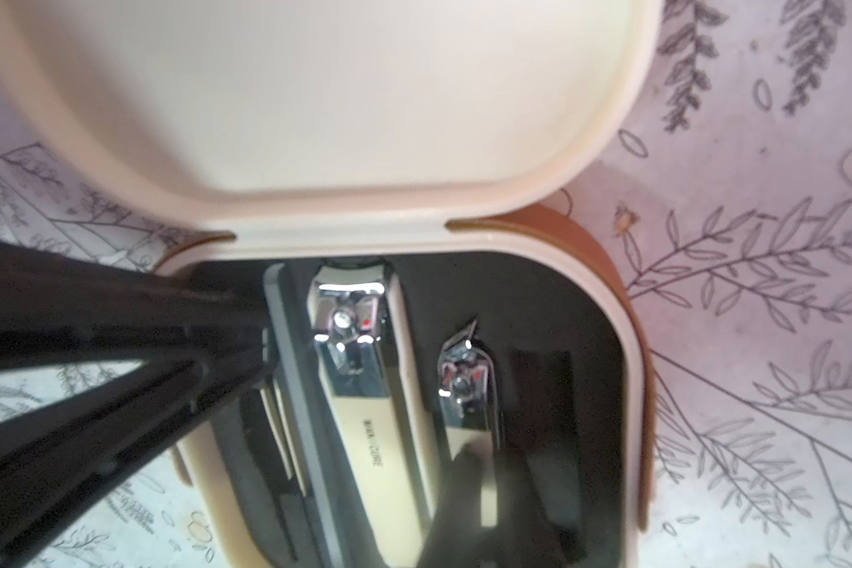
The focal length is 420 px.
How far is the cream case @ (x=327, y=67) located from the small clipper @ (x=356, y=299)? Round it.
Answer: It's about 4 centimeters.
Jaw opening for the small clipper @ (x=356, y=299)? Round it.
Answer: It's about 2 centimeters across.
